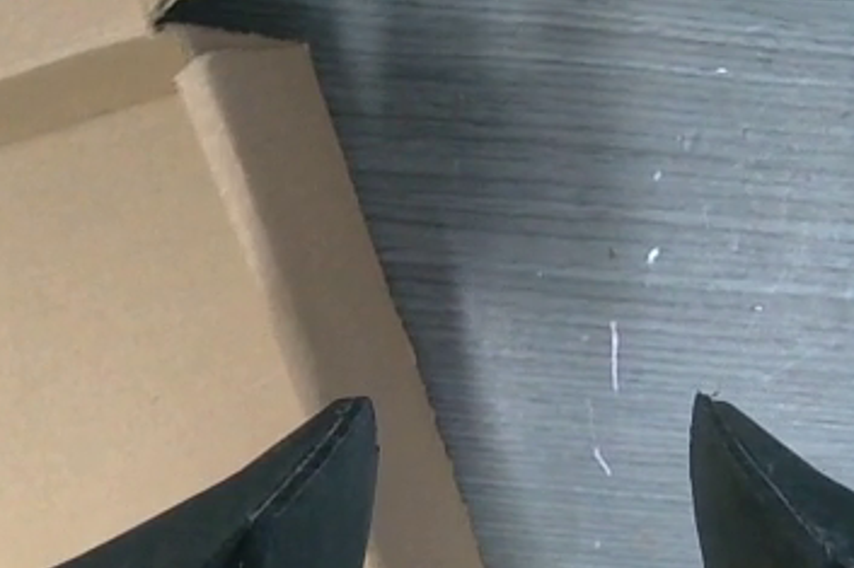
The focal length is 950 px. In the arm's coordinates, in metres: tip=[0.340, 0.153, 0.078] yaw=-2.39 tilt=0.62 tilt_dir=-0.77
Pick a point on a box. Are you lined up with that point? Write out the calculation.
Box: pixel (81, 269)
Spot straight below the gripper: (539, 305)
Gap right in the image ≈ -0.103 m
Gap up in the image ≈ 0.009 m
Image right, in the arm's axes = (cos(yaw), sin(yaw)) = (cos(-2.39), sin(-2.39)) = (-0.731, -0.683)
Image up, in the arm's axes = (-sin(yaw), cos(yaw)) = (0.683, -0.731)
Move = gap right × image right + gap up × image up = -0.103 × (-0.731, -0.683) + 0.009 × (0.683, -0.731) = (0.081, 0.064) m
Target = tip + move = (0.340, 0.153) + (0.081, 0.064) = (0.421, 0.217) m
Distance to move = √(0.081² + 0.064²) = 0.103 m
Lined up (within 0.02 m)? 0.103 ≥ 0.02, so no
